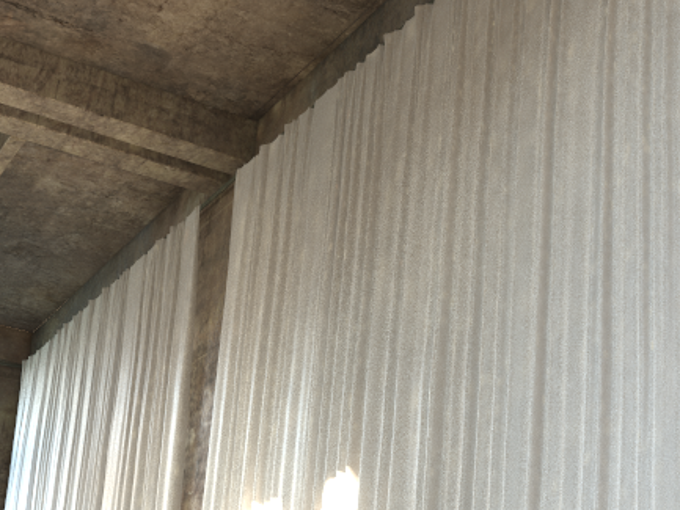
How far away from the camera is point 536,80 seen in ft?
36.0

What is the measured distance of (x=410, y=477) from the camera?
435 inches

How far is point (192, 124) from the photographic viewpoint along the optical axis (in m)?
16.3

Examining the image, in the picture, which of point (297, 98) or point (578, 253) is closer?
point (578, 253)

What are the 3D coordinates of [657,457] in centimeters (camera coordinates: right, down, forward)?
(196, 124, 843)

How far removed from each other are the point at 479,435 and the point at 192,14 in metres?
6.43

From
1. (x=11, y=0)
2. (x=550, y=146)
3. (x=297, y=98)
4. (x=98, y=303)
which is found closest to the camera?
(x=550, y=146)

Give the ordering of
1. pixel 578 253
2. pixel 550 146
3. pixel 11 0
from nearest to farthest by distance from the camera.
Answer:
pixel 578 253 → pixel 550 146 → pixel 11 0

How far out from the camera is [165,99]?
1623 centimetres

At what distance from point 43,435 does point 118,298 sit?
3.23 meters

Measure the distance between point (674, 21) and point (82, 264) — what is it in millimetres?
13191

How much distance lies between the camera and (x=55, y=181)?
1862 centimetres

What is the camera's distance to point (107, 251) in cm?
2065

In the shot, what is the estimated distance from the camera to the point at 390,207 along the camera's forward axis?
41.5 ft

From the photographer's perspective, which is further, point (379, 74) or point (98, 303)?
point (98, 303)

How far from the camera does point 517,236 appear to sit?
10556 millimetres

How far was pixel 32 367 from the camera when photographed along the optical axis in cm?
2303

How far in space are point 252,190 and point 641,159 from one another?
7085 millimetres

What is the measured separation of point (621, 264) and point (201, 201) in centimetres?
924

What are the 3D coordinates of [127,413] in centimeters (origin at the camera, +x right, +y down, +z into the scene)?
(-276, 205, 1788)

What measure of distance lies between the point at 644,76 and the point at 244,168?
7.26m

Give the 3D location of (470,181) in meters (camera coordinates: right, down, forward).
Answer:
(1.06, -0.58, 11.47)

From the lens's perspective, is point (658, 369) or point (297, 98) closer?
point (658, 369)
